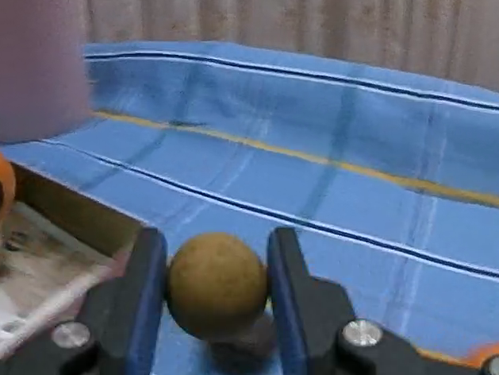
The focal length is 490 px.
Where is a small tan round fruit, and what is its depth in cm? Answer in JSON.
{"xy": [219, 289], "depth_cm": 10.5}
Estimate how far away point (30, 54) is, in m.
0.429
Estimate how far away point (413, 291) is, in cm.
25.5
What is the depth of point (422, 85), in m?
0.389
